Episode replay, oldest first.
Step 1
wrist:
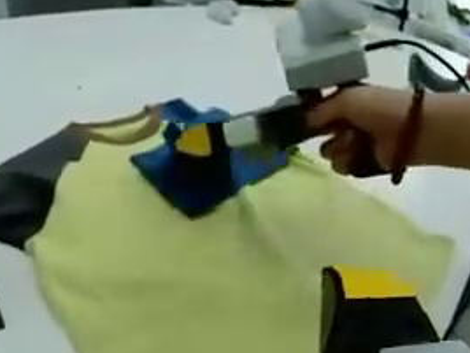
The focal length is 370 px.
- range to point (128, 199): 34.5 centimetres
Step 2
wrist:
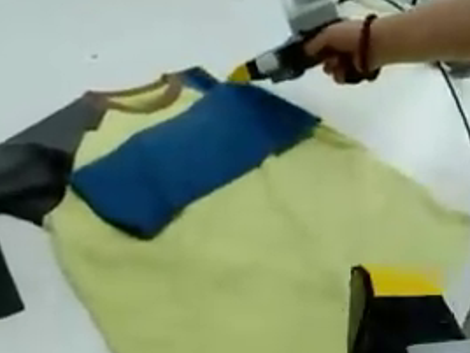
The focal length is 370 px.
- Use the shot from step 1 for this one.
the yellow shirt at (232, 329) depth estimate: 26.1 centimetres
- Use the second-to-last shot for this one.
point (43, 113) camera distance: 45.7 centimetres
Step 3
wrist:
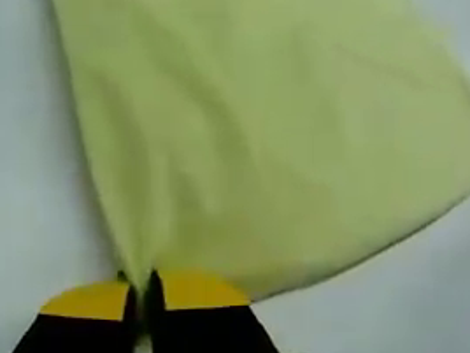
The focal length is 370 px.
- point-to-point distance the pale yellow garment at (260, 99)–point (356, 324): 11.5 centimetres
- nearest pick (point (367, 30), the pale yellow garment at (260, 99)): the pale yellow garment at (260, 99)
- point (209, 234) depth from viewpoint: 13.5 centimetres
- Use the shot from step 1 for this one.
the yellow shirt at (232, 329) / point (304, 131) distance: 15.5 centimetres
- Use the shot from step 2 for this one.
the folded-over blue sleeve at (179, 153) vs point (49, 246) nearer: point (49, 246)
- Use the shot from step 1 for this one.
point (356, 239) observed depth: 37.1 centimetres
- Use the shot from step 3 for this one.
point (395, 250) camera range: 18.5 centimetres
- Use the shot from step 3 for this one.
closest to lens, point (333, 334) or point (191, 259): point (191, 259)
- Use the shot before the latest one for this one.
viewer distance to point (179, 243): 28.4 centimetres
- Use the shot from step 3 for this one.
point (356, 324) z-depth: 16.0 centimetres
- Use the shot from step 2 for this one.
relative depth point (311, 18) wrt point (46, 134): 5.4 centimetres
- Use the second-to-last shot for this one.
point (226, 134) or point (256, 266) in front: point (256, 266)
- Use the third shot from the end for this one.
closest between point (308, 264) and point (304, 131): point (304, 131)
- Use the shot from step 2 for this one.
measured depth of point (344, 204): 36.1 centimetres
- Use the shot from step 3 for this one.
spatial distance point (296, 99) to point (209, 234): 8.3 centimetres
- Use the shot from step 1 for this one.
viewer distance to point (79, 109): 48.5 centimetres
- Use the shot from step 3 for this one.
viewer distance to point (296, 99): 17.9 centimetres
